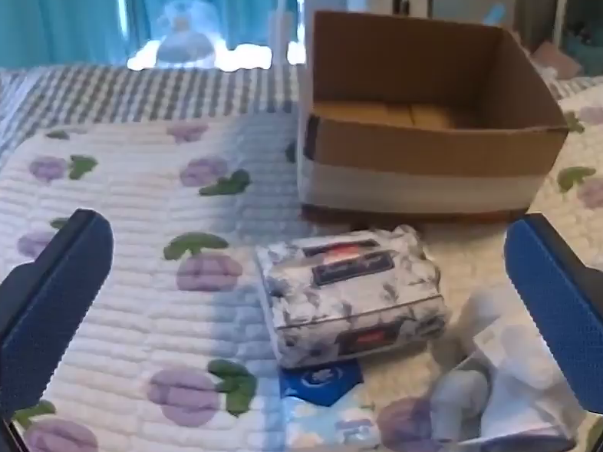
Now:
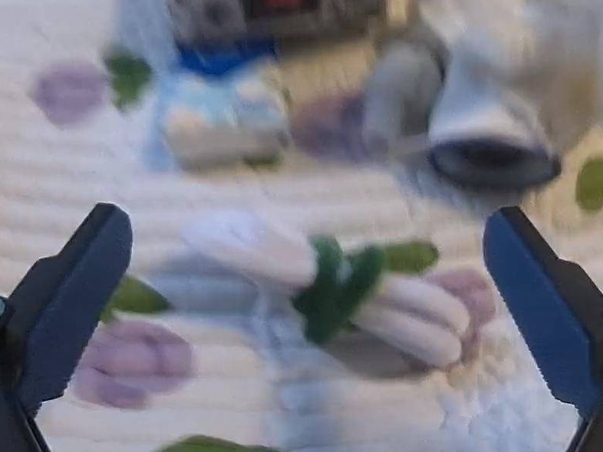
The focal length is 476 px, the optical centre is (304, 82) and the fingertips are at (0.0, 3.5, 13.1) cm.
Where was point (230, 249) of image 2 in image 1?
out of view
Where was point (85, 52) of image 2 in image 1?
[192, 361]
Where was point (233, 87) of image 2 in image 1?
[338, 413]
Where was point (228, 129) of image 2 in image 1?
[337, 445]
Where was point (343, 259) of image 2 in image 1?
out of view
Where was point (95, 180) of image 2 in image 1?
out of view
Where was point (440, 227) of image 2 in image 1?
out of view
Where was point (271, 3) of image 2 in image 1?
[360, 341]
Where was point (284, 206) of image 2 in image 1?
out of view
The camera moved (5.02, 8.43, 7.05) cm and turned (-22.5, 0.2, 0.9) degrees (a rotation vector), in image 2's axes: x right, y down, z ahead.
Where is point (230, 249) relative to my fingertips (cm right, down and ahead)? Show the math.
In image 1: out of view, so can't triangulate
Depth ~ 14.4 cm
Right of the camera ~ -2.3 cm
Down from the camera ~ 5.4 cm
Offset = (right, down, depth) - fingertips = (-2.3, 5.4, 14.4) - (0.0, 3.5, 13.1) = (-2.3, 1.9, 1.3) cm
Between the fingers? no
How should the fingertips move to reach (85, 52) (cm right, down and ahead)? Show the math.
In image 1: (192, 361)
Lens distortion: noticeable, but triangulation still works here
Corrected for the turn = (192, 361) rotated by (22.5, -0.2, -0.9) degrees = (207, 149)
Parallax in x = 207 - 85 = 122 px
Pixels from centre = 207 - 304 = -97 px
Depth = (focal length * move right - pixels from centre * move ahead) / parallax = (476 * 5.02 - (-97) * 7.05) / 122 = (2389.52 - (-683.85)) / 122 = 3073.37 / 122 = 25.2 cm
Right of the camera ~ -12.5 cm
Down from the camera ~ -1.7 cm
Offset = (right, down, depth) - fingertips = (-12.5, -1.7, 25.2) - (0.0, 3.5, 13.1) = (-12.5, -5.2, 12.1) cm
Between the fingers? no
